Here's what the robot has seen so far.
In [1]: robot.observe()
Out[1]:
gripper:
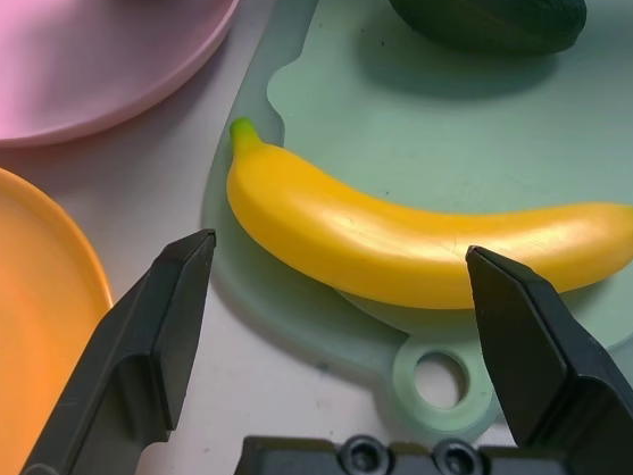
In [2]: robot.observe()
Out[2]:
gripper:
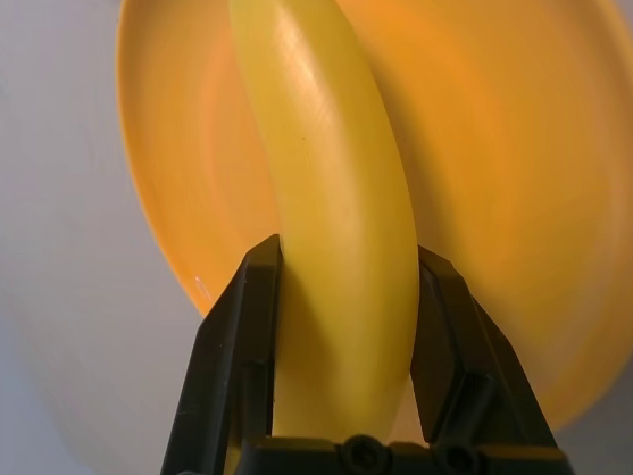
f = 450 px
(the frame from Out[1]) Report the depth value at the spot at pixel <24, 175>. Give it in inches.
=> 7.8 inches.
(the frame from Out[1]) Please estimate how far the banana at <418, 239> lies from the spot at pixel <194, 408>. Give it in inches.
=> 3.9 inches.
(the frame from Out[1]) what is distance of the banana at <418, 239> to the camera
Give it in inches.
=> 5.7 inches.
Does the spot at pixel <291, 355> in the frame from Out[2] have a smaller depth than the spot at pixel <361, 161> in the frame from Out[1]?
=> Yes.
